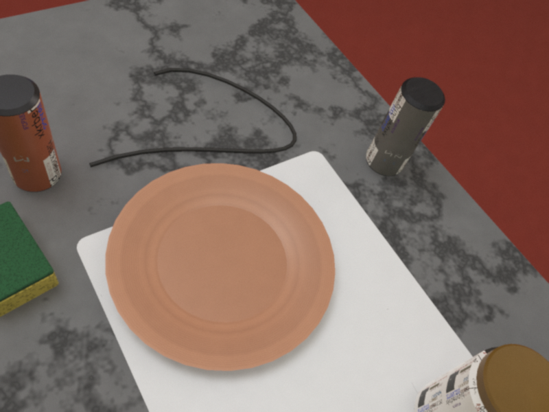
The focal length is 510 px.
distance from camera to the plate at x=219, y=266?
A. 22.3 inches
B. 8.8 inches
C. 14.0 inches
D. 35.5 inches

A

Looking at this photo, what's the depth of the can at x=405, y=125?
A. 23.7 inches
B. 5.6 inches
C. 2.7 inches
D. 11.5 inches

A

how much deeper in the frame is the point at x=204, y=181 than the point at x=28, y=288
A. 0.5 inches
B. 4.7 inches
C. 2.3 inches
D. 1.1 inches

B

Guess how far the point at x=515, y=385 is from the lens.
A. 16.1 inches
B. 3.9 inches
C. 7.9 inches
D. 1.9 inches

A

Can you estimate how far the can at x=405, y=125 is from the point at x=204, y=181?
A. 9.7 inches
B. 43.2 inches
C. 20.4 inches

A

